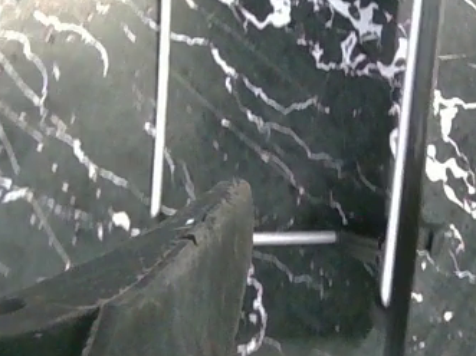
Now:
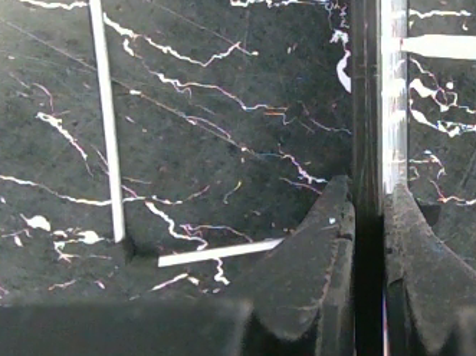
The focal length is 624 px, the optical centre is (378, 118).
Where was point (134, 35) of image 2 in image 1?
[235, 74]
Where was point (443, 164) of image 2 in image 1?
[464, 240]
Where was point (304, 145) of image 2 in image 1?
[350, 198]
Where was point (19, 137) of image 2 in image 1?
[126, 140]
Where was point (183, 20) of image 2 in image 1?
[276, 70]
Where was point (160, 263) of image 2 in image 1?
hidden
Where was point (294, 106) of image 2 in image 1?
[349, 162]
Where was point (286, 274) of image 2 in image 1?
on the gripper
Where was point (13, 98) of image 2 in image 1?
[130, 107]
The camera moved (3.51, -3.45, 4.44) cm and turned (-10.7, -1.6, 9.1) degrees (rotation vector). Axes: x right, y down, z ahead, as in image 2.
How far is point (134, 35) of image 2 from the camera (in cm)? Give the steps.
In image 1: (235, 74)
Lens distortion: small
Corrected for the turn = (235, 74) rotated by (10.7, 1.6, -9.1) degrees = (235, -22)
Shift in x = 235 - 134 = 101 px
Pixels from centre = 235 - 378 = -143 px
Depth = (focal length * move right - pixels from centre * move ahead) / shift = (624 * 3.51 - (-143) * 4.44) / 101 = (2190.24 - (-634.92)) / 101 = 2825.16 / 101 = 28.0 cm
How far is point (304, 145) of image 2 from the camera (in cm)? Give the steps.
In image 1: (350, 198)
Lens distortion: small
Corrected for the turn = (350, 198) rotated by (10.7, 1.6, -9.1) degrees = (371, 83)
Shift in x = 371 - 304 = 67 px
Pixels from centre = 371 - 378 = -7 px
Depth = (focal length * move right - pixels from centre * move ahead) / shift = (624 * 3.51 - (-7) * 4.44) / 67 = (2190.24 - (-31.08)) / 67 = 2221.32 / 67 = 33.2 cm
